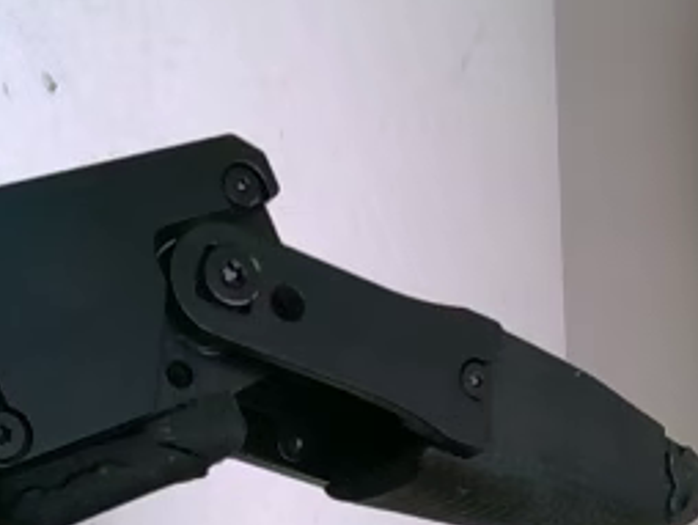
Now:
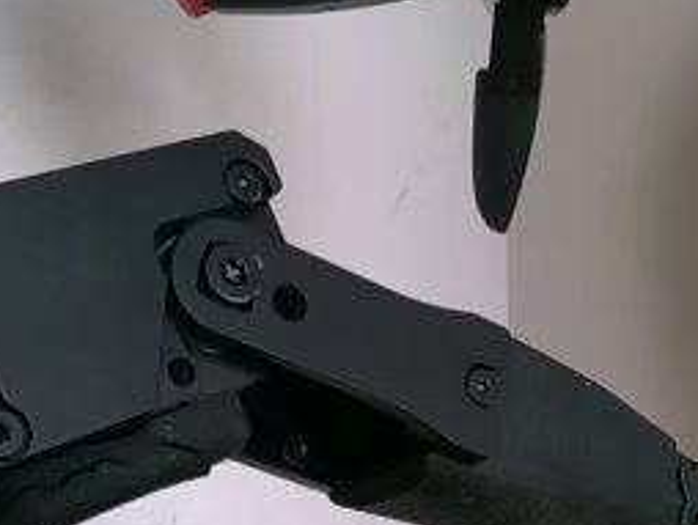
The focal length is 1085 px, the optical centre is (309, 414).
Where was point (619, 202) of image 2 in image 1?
[665, 51]
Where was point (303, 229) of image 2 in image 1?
[377, 111]
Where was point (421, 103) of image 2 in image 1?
out of view
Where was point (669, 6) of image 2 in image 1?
out of view
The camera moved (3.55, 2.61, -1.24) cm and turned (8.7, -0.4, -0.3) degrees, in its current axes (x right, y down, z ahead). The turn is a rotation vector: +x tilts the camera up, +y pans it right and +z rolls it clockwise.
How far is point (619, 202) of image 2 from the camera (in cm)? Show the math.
Same point in image 1: (665, 51)
Lens distortion: small
Without the rotation = (665, 51) rotated by (-8.7, 0.4, 0.3) degrees = (661, 228)
Shift in x = 661 - 619 = 42 px
Pixels from centre = 661 - 309 = 352 px
Depth = (focal length × move right - pixels from centre × move ahead) / shift = (1085 × 3.55 - 352 × (-1.24)) / 42 = (3851.75 - (-436.48)) / 42 = 4288.23 / 42 = 102.1 cm
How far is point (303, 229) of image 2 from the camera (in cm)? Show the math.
Same point in image 1: (377, 111)
Lens distortion: small
Without the rotation = (377, 111) rotated by (-8.7, 0.4, 0.3) degrees = (384, 283)
Shift in x = 384 - 303 = 81 px
Pixels from centre = 384 - 309 = 75 px
Depth = (focal length × move right - pixels from centre × move ahead) / shift = (1085 × 3.55 - 75 × (-1.24)) / 81 = (3851.75 - (-93)) / 81 = 3944.75 / 81 = 48.7 cm
